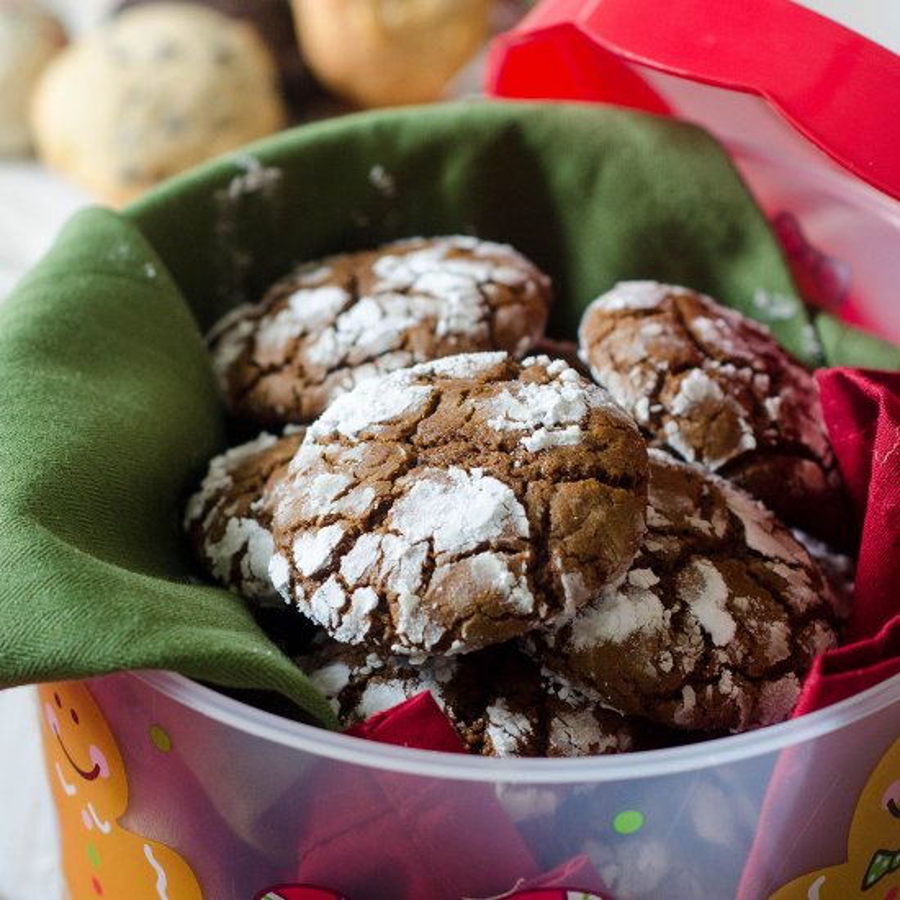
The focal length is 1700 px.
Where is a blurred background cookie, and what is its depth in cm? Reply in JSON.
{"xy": [717, 396], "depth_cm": 31.2}
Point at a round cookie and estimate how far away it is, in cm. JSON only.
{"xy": [460, 504], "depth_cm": 26.9}
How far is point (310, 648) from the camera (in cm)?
29.6
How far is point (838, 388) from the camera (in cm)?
31.1
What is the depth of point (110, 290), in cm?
32.8
